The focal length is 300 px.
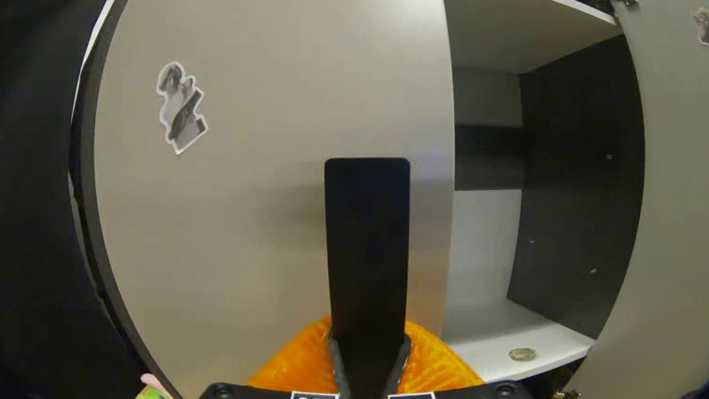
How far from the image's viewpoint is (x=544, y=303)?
1.153 ft

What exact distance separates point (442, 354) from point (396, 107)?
146 mm

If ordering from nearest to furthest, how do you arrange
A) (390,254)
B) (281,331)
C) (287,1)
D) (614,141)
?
1. (390,254)
2. (287,1)
3. (281,331)
4. (614,141)

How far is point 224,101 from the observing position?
15.5cm

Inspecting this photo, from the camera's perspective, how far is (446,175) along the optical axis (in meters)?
0.173

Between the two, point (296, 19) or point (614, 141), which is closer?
point (296, 19)

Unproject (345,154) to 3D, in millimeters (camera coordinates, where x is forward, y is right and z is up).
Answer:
(165, -5, 29)

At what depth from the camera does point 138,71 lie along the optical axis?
14.5cm

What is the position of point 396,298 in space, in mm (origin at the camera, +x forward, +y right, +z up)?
(110, 16, -45)

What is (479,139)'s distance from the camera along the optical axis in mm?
460

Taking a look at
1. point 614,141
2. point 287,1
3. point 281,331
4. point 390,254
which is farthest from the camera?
point 614,141

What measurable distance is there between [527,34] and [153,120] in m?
0.388

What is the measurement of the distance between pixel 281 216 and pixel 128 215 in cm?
11.4

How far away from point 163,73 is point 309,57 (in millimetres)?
100

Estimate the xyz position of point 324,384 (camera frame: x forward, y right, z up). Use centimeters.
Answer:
(8.4, -1.1, -7.3)

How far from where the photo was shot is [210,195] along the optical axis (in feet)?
0.535

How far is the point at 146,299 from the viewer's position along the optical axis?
0.562 ft

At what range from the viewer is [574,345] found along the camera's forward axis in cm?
22.8

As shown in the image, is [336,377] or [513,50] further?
[513,50]

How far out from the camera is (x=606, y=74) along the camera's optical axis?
208mm

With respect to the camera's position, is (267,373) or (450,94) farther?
(450,94)

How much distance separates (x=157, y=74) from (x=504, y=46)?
15.58 inches

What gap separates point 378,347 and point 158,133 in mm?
185
